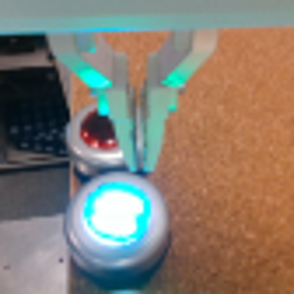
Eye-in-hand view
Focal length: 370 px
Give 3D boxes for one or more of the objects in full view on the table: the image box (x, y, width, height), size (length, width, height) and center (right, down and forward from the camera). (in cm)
silver dome push light: [66, 172, 102, 108], [6.5, 6.3, 4.5], [-1.8, 5.5, 24.7] cm

